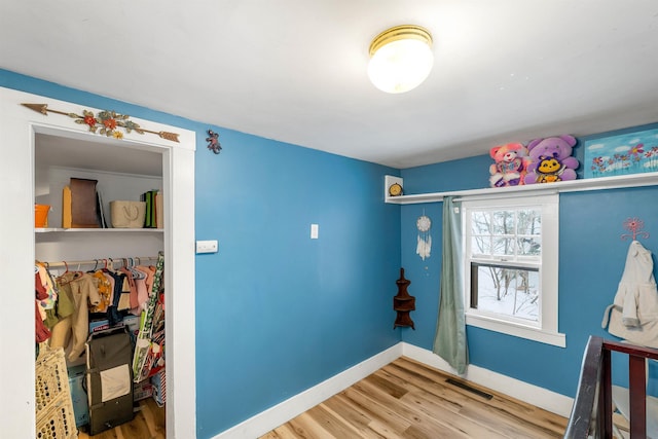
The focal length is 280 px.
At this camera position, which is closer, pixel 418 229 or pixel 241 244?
pixel 241 244

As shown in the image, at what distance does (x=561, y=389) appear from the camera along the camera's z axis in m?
2.31

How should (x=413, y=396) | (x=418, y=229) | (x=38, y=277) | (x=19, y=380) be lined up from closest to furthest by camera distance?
(x=19, y=380), (x=38, y=277), (x=413, y=396), (x=418, y=229)

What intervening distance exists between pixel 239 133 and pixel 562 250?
2.74 meters

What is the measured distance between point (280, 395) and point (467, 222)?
2.39 metres

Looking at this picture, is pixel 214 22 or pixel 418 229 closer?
pixel 214 22

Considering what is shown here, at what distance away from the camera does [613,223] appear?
6.88 ft

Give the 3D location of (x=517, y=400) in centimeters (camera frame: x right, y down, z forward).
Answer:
(168, 161, 251)

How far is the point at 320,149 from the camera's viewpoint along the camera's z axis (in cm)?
255

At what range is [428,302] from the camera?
125 inches

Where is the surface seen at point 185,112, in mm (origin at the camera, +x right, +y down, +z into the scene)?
(-873, -651, 1715)

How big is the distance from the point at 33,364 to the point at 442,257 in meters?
3.09

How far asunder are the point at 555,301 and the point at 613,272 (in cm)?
45

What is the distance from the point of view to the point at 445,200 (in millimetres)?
2861

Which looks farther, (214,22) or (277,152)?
(277,152)

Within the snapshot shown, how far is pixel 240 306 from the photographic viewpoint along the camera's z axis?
206cm

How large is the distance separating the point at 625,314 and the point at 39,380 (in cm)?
394

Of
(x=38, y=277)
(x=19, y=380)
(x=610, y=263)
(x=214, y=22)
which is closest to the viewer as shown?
(x=214, y=22)

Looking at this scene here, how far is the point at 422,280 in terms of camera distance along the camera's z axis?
3.23 meters

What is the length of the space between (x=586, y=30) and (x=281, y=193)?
1891 mm

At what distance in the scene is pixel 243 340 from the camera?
2.08 meters

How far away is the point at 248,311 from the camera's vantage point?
211cm

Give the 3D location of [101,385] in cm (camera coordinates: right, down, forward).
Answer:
(-181, 132, 224)
